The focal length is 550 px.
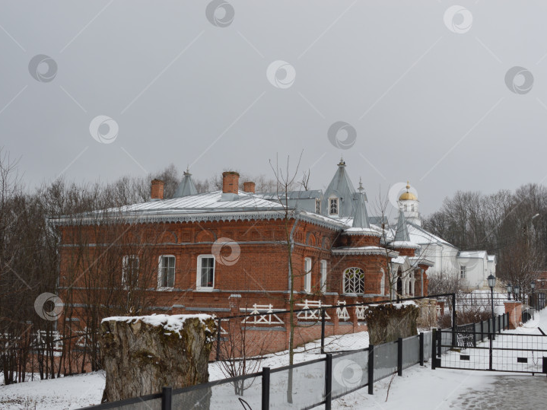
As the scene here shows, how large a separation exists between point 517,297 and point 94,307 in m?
30.6

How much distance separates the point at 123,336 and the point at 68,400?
17.7ft

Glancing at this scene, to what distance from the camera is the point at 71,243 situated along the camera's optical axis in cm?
1581

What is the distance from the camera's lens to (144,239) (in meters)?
21.1

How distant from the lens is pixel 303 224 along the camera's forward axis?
25.8m

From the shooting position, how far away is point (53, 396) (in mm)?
11621

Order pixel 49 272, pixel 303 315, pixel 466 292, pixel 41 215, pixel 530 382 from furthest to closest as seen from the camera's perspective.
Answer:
pixel 466 292, pixel 303 315, pixel 41 215, pixel 49 272, pixel 530 382

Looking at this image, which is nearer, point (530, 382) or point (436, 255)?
point (530, 382)

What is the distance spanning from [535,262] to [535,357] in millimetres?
34803

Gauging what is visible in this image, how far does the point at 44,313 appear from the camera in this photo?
1575cm

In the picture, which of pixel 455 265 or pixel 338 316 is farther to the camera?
pixel 455 265

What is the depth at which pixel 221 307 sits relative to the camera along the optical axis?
2528 centimetres

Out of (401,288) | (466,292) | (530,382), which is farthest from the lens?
(466,292)

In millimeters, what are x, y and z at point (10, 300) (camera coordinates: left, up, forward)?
(7001, -2530, 14650)

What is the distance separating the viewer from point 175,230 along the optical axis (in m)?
26.7

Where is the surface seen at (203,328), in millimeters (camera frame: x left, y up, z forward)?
(898, -1582, 7087)

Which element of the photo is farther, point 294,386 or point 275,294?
point 275,294

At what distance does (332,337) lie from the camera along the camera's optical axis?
21737 mm

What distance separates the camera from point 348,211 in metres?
35.9

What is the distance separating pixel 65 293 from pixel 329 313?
10.9m

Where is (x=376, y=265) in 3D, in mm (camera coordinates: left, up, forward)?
(-5244, -3070, 28275)

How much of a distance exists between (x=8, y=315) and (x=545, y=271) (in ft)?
191

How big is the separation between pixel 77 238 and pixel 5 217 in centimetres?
467
